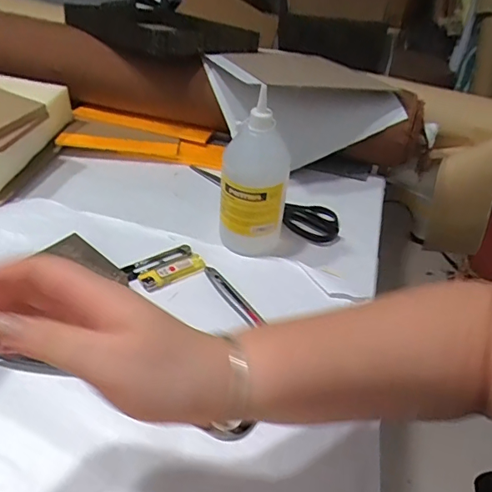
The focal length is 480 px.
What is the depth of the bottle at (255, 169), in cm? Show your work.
Opposite edges: (262, 83), (255, 256)
True size ≈ 20.2 cm
Apparent size = √((262 − 255)² + (256 − 83)²) = 173 px
Depth = focal length × true size / apparent size = 480 × 20.2 / 173 = 56.0 cm
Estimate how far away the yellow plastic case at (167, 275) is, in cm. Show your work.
Opposite edges: (140, 284), (203, 260)
True size ≈ 7.8 cm
Apparent size = √((203 − 140)² + (284 − 260)²) = 67 px
Depth = focal length × true size / apparent size = 480 × 7.8 / 67 = 55.9 cm
